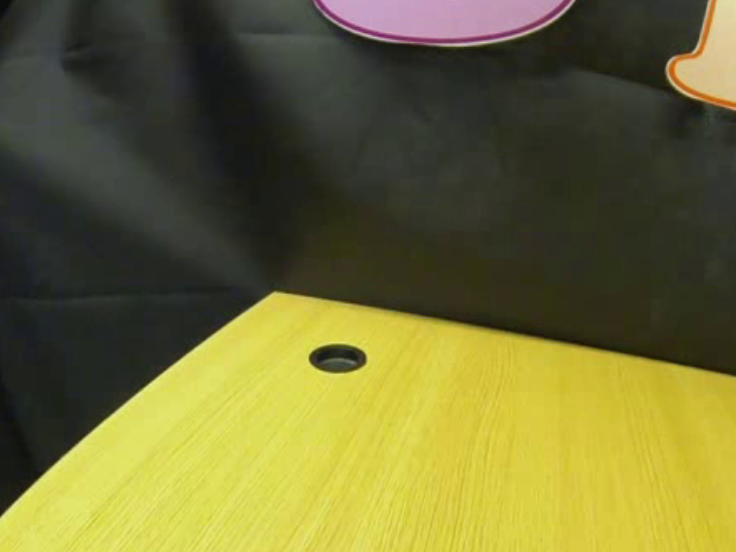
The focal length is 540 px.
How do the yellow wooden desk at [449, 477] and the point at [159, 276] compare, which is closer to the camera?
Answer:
The yellow wooden desk at [449, 477]
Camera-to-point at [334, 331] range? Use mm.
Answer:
566 mm
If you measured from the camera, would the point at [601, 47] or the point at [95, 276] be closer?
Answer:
The point at [601, 47]
